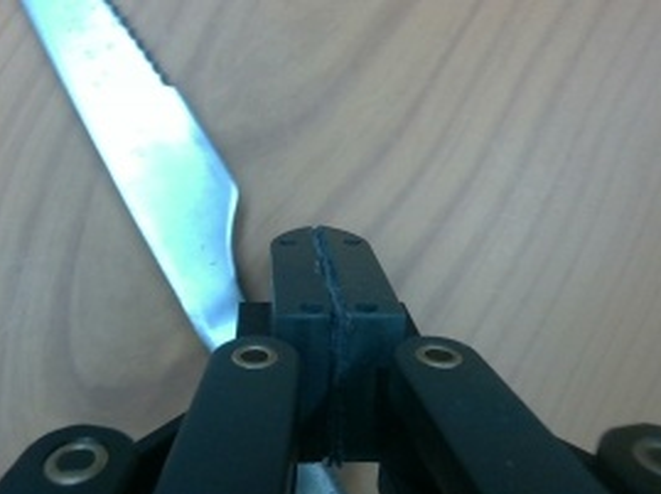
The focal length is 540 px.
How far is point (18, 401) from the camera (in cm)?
11.0
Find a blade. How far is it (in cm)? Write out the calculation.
Pixel: (168, 168)
Edges: (114, 177), (200, 130)
Size in the image = sqrt((200 - 114)**2 + (177 - 130)**2) = 98 px
Actual size ~ 2.1 cm
Depth = focal length * actual size / size in the image = 540 * 2.1 / 98 = 11.6 cm
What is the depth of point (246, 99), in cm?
11.5
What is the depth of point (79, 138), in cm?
11.4
